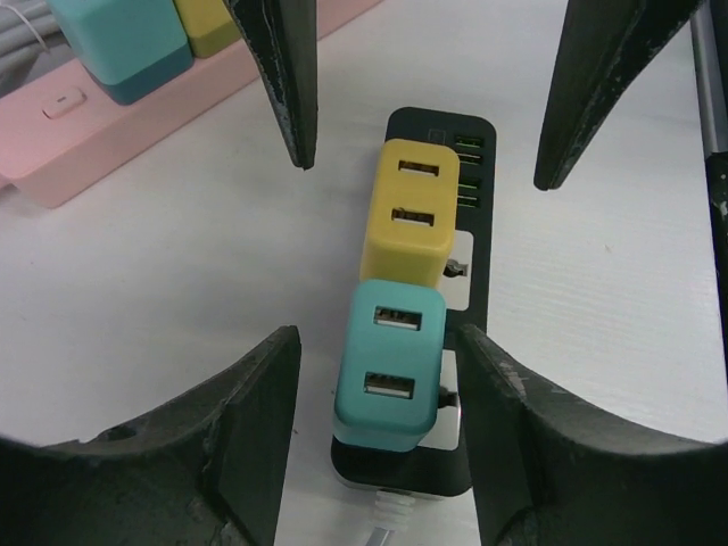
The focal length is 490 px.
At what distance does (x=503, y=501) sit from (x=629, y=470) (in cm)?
4.8

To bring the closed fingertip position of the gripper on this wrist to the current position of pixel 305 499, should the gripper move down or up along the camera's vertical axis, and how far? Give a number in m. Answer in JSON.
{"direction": "down", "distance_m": 0.064}

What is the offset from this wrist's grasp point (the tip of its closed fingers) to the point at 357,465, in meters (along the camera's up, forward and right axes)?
(-0.042, 0.007, -0.006)

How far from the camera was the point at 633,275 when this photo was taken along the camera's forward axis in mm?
221

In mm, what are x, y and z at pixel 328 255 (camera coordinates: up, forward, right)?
(8, 222, -16)

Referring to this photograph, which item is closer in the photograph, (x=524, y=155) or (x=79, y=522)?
(x=79, y=522)

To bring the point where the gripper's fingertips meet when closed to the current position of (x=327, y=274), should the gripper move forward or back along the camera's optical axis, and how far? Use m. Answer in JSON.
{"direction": "forward", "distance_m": 0.068}

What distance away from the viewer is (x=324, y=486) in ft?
0.59

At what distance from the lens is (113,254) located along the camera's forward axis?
22.0 centimetres

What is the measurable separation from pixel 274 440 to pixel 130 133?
180mm

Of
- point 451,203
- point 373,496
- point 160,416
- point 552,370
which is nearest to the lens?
point 160,416

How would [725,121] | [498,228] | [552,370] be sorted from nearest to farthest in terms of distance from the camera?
[552,370]
[498,228]
[725,121]

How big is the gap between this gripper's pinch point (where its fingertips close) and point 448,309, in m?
0.04

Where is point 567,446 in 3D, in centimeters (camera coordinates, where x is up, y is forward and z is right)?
(-2.2, 6.2, 2.6)

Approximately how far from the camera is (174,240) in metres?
0.22

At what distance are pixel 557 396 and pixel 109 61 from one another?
0.679 ft

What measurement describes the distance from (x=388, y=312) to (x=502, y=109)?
176mm

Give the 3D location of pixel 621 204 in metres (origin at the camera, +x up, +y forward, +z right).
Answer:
(0.034, 0.238, 0.128)

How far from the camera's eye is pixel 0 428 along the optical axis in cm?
18.8

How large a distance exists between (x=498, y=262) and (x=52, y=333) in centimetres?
19.2

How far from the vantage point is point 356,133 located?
0.25 metres

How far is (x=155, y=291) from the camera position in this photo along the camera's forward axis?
8.38 inches

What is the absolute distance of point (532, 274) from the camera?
22.0cm

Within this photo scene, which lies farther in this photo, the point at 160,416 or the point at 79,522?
the point at 160,416

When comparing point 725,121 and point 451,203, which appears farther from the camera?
point 725,121

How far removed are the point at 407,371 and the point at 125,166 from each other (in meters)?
0.19

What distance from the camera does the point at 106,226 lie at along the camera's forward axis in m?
0.23
